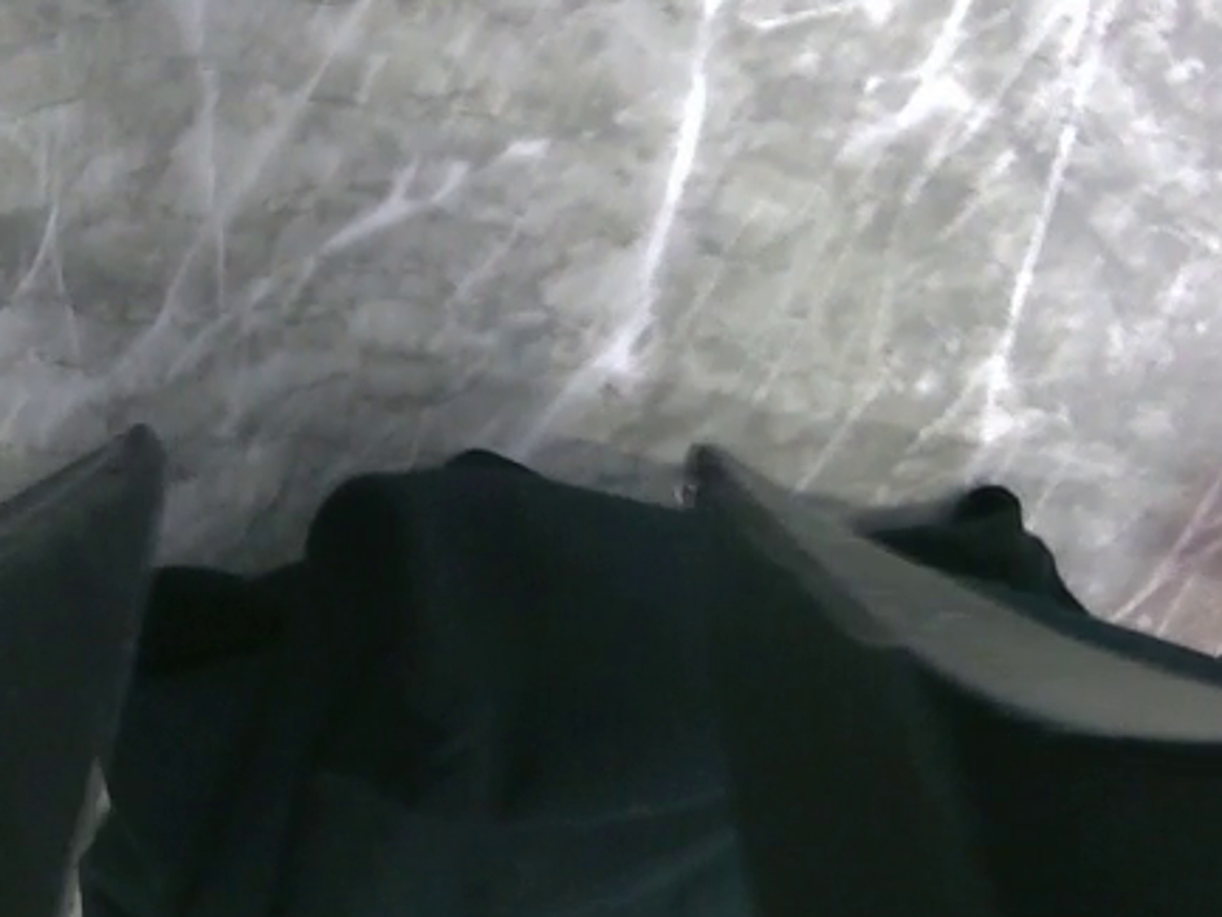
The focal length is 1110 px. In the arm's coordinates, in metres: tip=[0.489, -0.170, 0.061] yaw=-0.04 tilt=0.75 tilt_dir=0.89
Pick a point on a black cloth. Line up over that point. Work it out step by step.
Black cloth: pixel (416, 766)
Going straight down, the gripper lands at: (311, 375)
Offset right in the picture ≈ 0.010 m
Offset up in the picture ≈ -0.069 m
Picture right, in the arm's axes = (cos(yaw), sin(yaw)) = (cos(-0.04), sin(-0.04)) = (0.999, -0.040)
Picture up, in the arm's axes = (-sin(yaw), cos(yaw)) = (0.040, 0.999)
Move = offset right * picture right + offset up * picture up = 0.010 * (0.999, -0.040) + (-0.069) * (0.040, 0.999) = (0.007, -0.069) m
Target = tip + move = (0.489, -0.170) + (0.007, -0.069) = (0.496, -0.239) m
Distance to move = sqrt(0.007^2 + (-0.069)^2) = 0.069 m
Lined up to begin with (within 0.02 m)? 0.069 >= 0.02, so no
